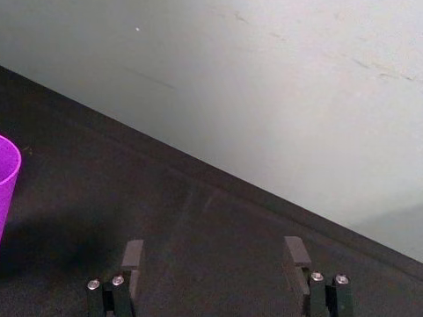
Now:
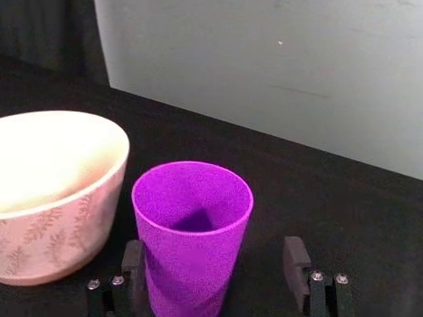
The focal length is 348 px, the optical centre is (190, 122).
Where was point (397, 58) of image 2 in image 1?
[228, 64]
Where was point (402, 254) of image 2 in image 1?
[169, 222]
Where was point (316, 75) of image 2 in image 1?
[164, 66]
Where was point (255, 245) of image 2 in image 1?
[45, 209]
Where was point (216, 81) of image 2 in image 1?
[72, 53]
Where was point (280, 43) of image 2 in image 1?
[137, 29]
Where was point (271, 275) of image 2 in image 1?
[51, 235]
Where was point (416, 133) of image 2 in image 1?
[235, 130]
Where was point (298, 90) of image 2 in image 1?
[147, 76]
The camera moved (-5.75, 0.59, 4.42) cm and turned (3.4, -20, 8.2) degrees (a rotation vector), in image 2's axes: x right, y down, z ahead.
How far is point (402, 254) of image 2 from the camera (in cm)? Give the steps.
Match in image 1: (169, 222)
Lens distortion: small
Corrected for the turn = (169, 222) rotated by (-3.4, 20, -8.2) degrees = (311, 243)
Parallax in x = 311 - 402 = -91 px
Pixels from centre = 311 - 190 = 121 px
Depth = (focal length * move right - pixels from centre * move ahead) / parallax = (348 * (-5.75) - 121 * 4.42) / (-91) = (-2001 - 534.82) / (-91) = -2535.82 / (-91) = 27.9 cm
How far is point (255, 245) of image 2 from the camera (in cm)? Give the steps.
Match in image 1: (45, 209)
Lens distortion: small
Corrected for the turn = (45, 209) rotated by (-3.4, 20, -8.2) degrees = (187, 235)
Parallax in x = 187 - 255 = -68 px
Pixels from centre = 187 - 190 = -3 px
Depth = (focal length * move right - pixels from centre * move ahead) / parallax = (348 * (-5.75) - (-3) * 4.42) / (-68) = (-2001 - (-13.26)) / (-68) = -1987.74 / (-68) = 29.2 cm
